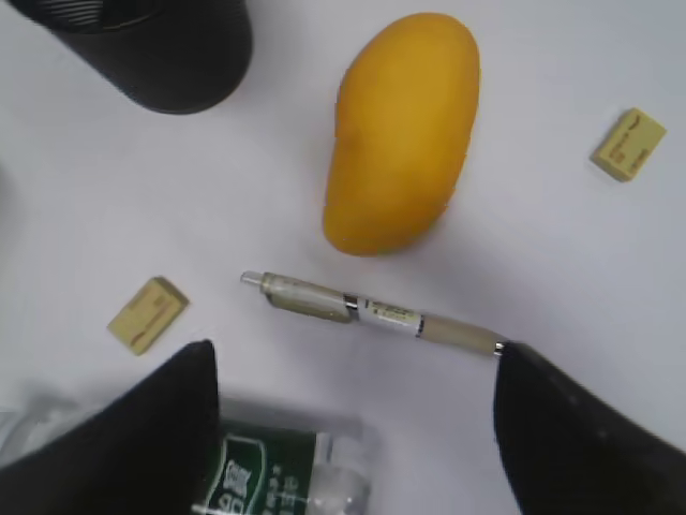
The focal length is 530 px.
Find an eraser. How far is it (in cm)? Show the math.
Position in the image: (148, 313)
Edges: (131, 299), (164, 329)
Size in the image = sqrt((164 - 131)^2 + (329 - 299)^2) = 45 px
Actual size: about 2.2 cm
Distance from the camera = focal length * actual size / size in the image = 530 * 2.2 / 45 = 25.9 cm
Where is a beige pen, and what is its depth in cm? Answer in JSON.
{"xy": [370, 311], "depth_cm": 26.0}
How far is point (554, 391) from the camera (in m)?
0.094
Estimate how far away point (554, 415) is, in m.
0.089
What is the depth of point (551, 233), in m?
0.273
